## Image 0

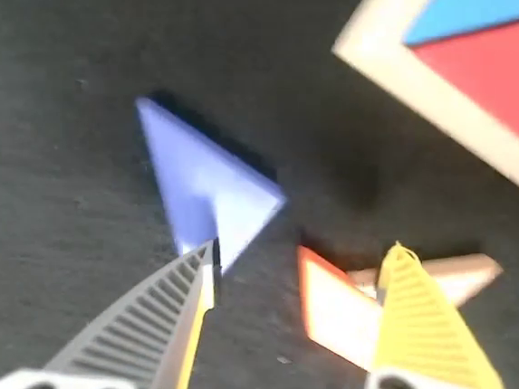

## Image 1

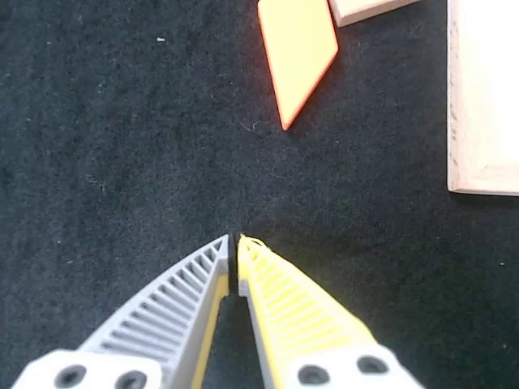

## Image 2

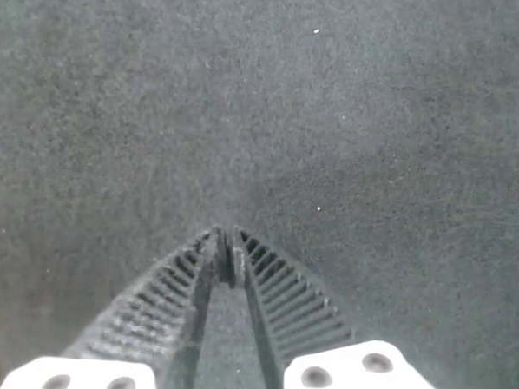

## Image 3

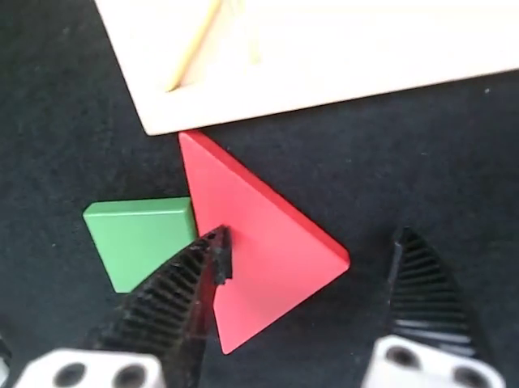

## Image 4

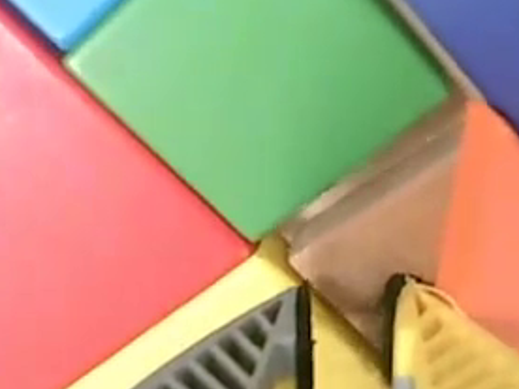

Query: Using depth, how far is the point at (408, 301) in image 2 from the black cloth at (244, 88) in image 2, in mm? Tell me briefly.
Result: Approximately 95 mm.
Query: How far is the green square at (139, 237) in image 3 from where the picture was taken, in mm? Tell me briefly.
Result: Its depth is about 123 mm.
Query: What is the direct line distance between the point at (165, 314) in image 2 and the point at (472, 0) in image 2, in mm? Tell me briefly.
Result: It's about 142 mm.
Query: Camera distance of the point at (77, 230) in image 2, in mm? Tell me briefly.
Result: Maybe 139 mm.
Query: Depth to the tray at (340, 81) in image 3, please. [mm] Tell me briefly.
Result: I'd say 96 mm.
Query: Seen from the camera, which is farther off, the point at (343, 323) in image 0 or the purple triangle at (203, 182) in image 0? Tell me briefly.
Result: The point at (343, 323) in image 0 is deeper.
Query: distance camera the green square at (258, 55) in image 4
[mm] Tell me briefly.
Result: I'd say 109 mm.
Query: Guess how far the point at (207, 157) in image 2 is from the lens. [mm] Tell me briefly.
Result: Maybe 143 mm.
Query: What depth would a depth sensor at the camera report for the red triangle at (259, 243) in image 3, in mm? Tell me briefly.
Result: Around 123 mm.
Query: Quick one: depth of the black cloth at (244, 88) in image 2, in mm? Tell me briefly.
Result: Close to 141 mm.
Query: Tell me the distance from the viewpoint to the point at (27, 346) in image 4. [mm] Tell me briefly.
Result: It's 138 mm away.
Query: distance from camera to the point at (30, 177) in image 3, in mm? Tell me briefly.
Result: About 123 mm.
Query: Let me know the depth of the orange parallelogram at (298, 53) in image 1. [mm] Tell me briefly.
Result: Somewhere near 130 mm.
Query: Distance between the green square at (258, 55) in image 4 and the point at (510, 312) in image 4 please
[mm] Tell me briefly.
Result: Around 53 mm.
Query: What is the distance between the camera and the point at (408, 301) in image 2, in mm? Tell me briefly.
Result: About 139 mm from the camera.
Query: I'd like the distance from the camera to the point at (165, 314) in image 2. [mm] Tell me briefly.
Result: Depth: 90 mm.
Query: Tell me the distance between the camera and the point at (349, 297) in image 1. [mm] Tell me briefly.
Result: Roughly 129 mm from the viewpoint.
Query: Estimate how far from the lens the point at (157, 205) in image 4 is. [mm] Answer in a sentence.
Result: The camera is 122 mm from the point at (157, 205) in image 4.
